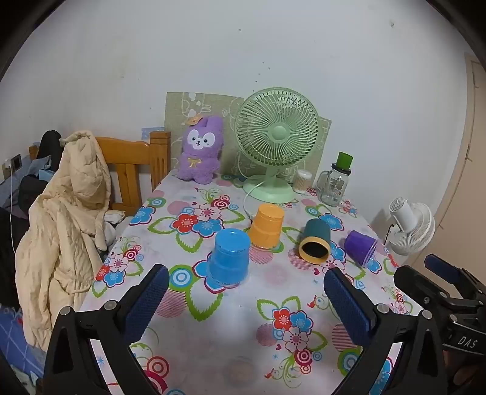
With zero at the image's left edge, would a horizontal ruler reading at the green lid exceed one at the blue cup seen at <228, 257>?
yes
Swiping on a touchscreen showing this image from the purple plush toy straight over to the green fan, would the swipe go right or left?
right
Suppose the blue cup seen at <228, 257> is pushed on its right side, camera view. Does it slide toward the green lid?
no
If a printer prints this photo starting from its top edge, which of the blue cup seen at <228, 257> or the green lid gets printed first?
the green lid
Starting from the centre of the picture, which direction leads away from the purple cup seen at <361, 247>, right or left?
left
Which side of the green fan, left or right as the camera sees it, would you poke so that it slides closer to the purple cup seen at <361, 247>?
left
